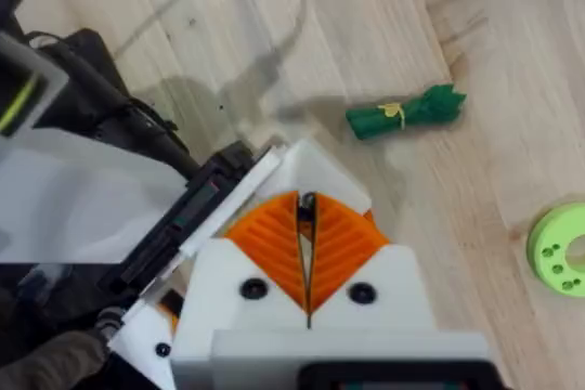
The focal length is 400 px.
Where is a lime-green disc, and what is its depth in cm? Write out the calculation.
Location: (583, 275)
Edges: (582, 203), (582, 296)
Size in pixels = 296 - 203 = 93 px
True size ≈ 8.9 cm
Depth = focal length × true size / size in pixels = 400 × 8.9 / 93 = 38.3 cm
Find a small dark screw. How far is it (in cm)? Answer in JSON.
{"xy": [362, 291], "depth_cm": 12.9}
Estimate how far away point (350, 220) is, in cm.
15.9
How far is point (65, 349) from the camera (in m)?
1.169
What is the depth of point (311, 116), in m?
0.380
